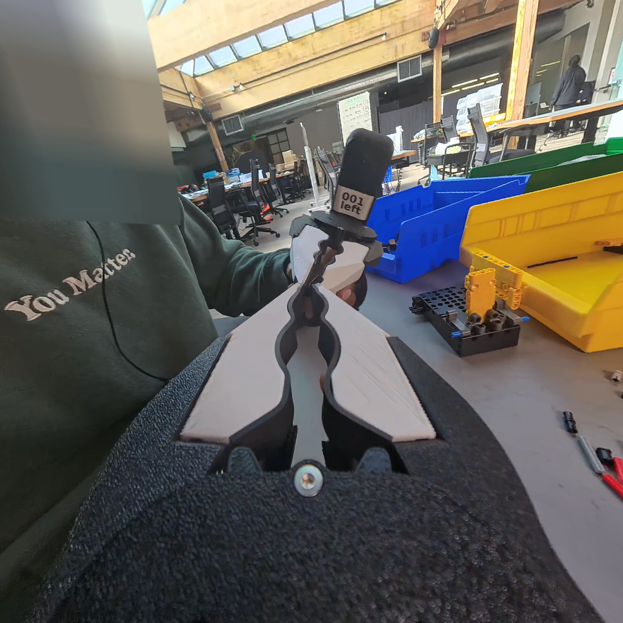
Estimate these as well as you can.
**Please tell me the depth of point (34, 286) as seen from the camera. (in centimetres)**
18.4

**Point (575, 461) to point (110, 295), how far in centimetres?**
37.0

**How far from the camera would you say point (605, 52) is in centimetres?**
404.6

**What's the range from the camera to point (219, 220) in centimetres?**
345.0

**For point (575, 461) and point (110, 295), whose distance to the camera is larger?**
point (110, 295)

